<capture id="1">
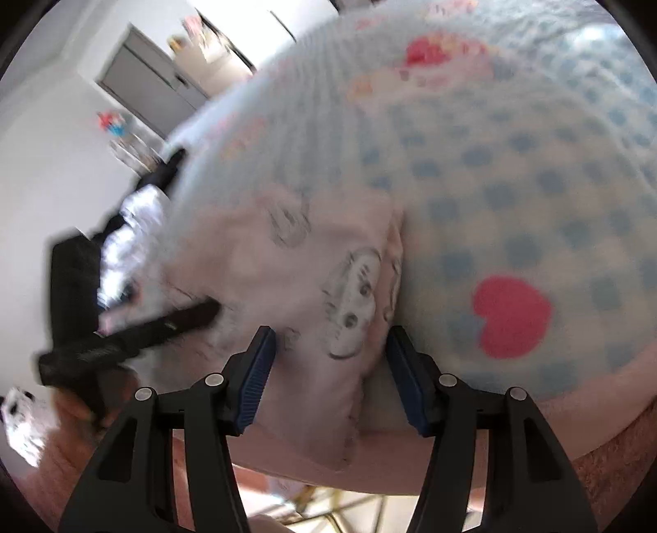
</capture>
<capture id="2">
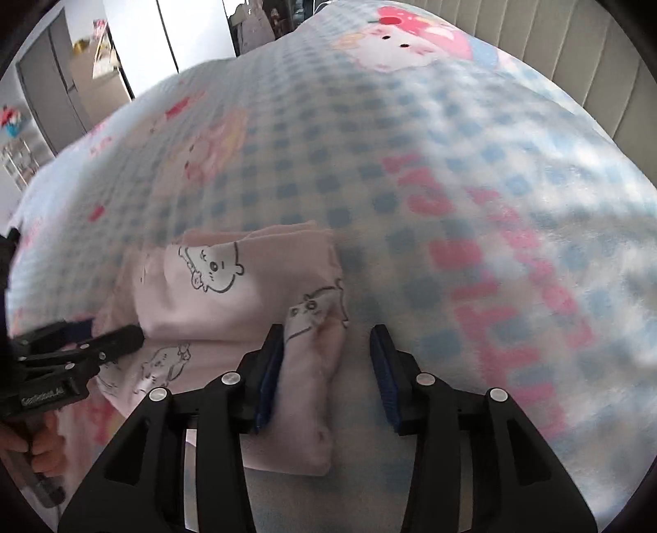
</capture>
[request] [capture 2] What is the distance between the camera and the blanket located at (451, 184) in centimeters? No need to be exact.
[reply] 13
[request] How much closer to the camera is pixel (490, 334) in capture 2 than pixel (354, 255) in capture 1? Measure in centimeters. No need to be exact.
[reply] 3
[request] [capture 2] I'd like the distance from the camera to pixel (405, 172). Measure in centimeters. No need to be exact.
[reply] 14
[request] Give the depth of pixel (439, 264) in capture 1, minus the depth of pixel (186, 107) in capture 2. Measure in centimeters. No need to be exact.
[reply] -31
